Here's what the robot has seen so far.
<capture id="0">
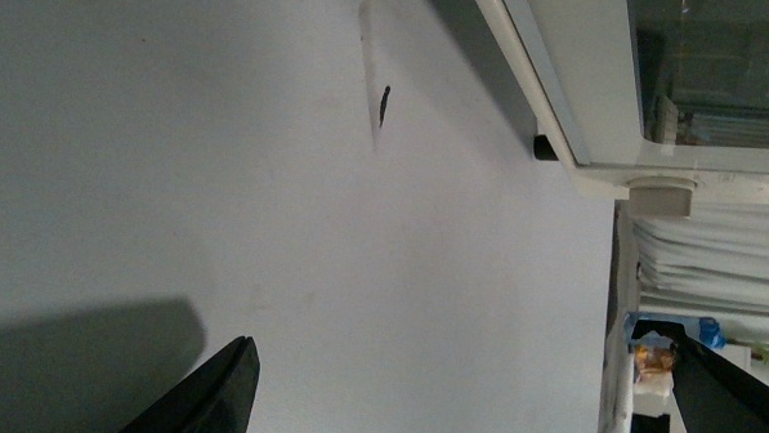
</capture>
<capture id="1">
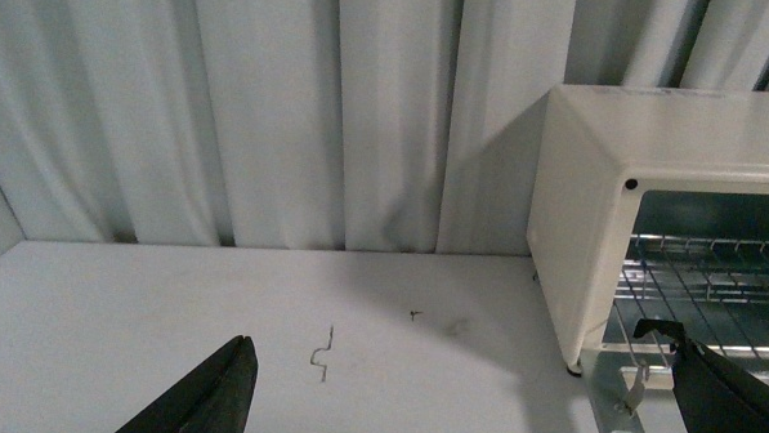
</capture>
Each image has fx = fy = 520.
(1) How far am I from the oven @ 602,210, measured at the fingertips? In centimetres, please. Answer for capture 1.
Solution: 27.3 centimeters from the fingertips.
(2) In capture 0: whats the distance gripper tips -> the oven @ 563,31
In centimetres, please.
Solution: Close to 11.3 centimeters.
